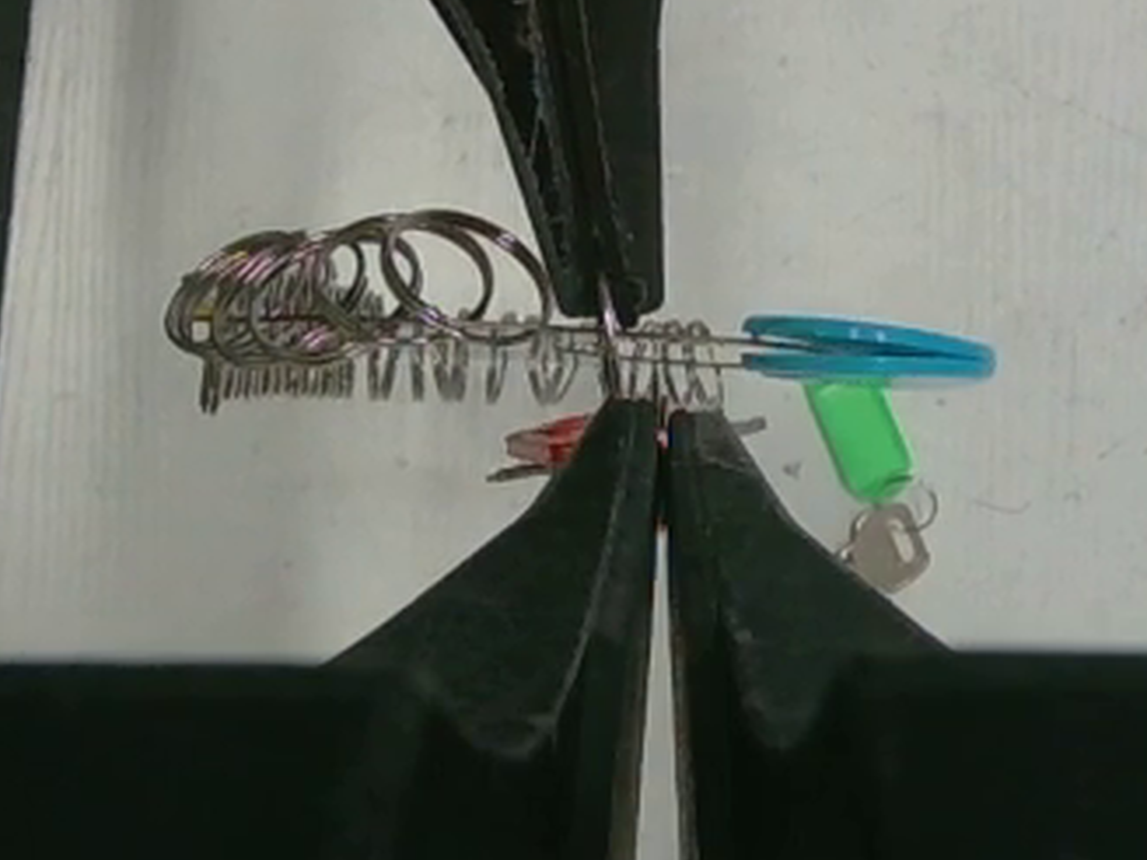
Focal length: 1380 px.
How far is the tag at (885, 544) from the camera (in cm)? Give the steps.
True span ≈ 2.7 cm
Edge pixels: (857, 516), (919, 578)
Span in the image = √((919 − 857)² + (578 − 516)²) = 88 px
Distance from the camera = focal length × true span / span in the image = 1380 × 2.7 / 88 = 42.3 cm
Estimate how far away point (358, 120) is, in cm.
38.9
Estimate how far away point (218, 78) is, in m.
0.38
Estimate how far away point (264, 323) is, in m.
0.18
